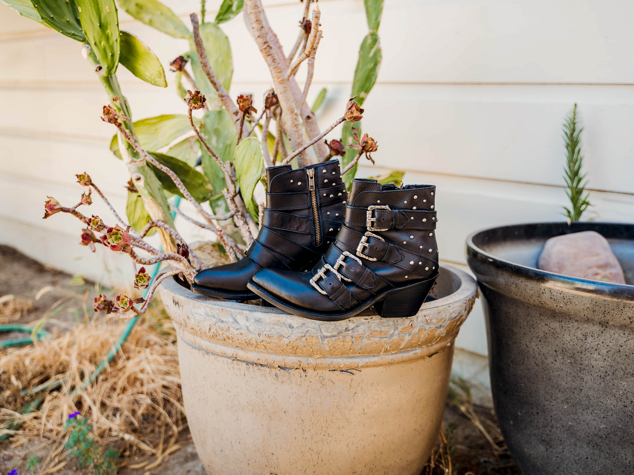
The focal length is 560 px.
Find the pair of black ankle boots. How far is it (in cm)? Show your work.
Position in the image: (334, 247)
Edge pixels: (195, 277), (434, 238)
Size in pixels = √((434 - 195)² + (277 - 238)²) = 242 px
True size ≈ 33.6 cm
Depth = focal length × true size / size in pixels = 560 × 33.6 / 242 = 77.8 cm
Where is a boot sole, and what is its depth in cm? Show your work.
Position in the image: (380, 302)
Edge pixels: (250, 289), (426, 296)
Size in pixels = √((426 - 250)² + (296 - 289)²) = 176 px
True size ≈ 24.6 cm
Depth = focal length × true size / size in pixels = 560 × 24.6 / 176 = 78.3 cm
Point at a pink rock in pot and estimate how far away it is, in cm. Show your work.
Position in the image: (581, 257)
Edge pixels: (542, 249), (621, 268)
Size in pixels = √((621 - 542)² + (268 - 249)²) = 81 px
True size ≈ 14.1 cm
Depth = focal length × true size / size in pixels = 560 × 14.1 / 81 = 97.5 cm
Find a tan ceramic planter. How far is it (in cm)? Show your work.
Position in the image: (315, 384)
Edge pixels: (184, 388), (447, 379)
Size in pixels = √((447 - 184)² + (388 - 379)²) = 263 px
True size ≈ 38.8 cm
Depth = focal length × true size / size in pixels = 560 × 38.8 / 263 = 82.6 cm
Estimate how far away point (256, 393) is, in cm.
81.7
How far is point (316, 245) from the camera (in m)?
0.876
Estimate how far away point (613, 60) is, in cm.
106.6
